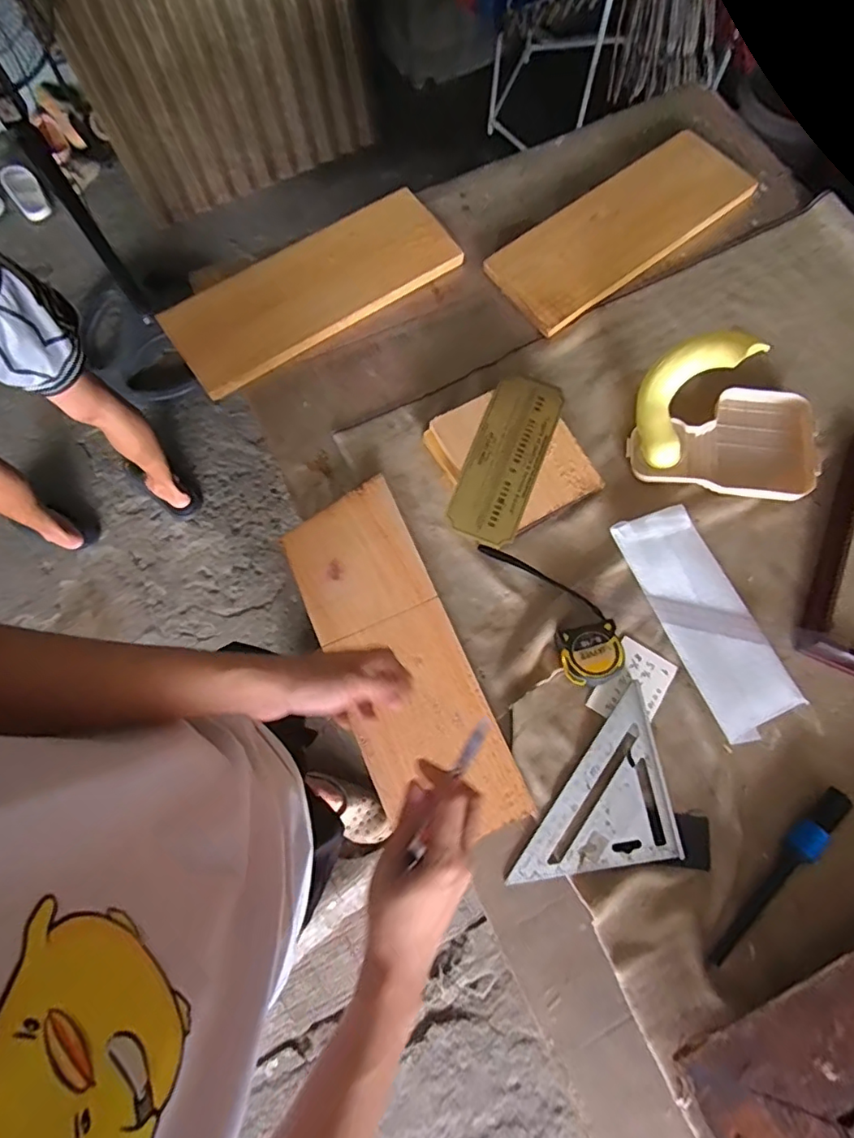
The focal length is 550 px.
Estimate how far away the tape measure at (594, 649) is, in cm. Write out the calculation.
Edges: (560, 664), (624, 650)
Actual size: about 7.4 cm
Apparent size = sqrt((624 - 560)^2 + (664 - 650)^2) = 66 px
Distance from the camera = focal length * actual size / apparent size = 550 * 7.4 / 66 = 61.7 cm
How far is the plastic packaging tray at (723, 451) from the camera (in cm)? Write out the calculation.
Edges: (627, 439), (820, 455)
Actual size: about 24.9 cm
Apparent size = sqrt((820 - 627)^2 + (455 - 439)^2) = 194 px
Distance from the camera = focal length * actual size / apparent size = 550 * 24.9 / 194 = 70.6 cm
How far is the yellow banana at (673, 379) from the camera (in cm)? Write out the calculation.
Edges: (747, 334), (644, 462)
Actual size: about 19.7 cm
Apparent size = sqrt((747 - 644)^2 + (462 - 334)^2) = 164 px
Distance from the camera = focal length * actual size / apparent size = 550 * 19.7 / 164 = 66.1 cm
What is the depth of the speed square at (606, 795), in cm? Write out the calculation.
Edges: (631, 682), (630, 867)
Actual size: about 20.0 cm
Apparent size = sqrt((631 - 630)^2 + (867 - 682)^2) = 185 px
Distance from the camera = focal length * actual size / apparent size = 550 * 20.0 / 185 = 59.5 cm
